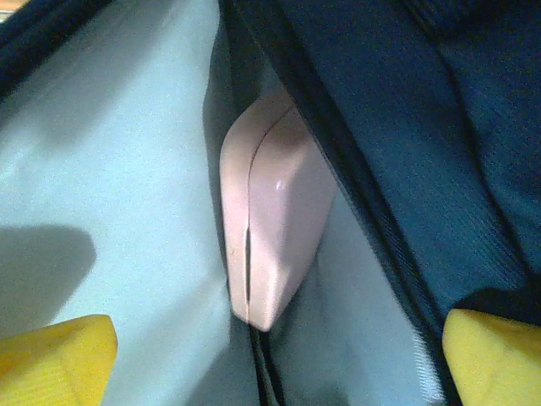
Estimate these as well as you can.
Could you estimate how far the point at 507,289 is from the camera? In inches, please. ~3.2 in
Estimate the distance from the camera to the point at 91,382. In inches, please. ~3.2 in
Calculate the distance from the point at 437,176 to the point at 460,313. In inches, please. ~1.4 in
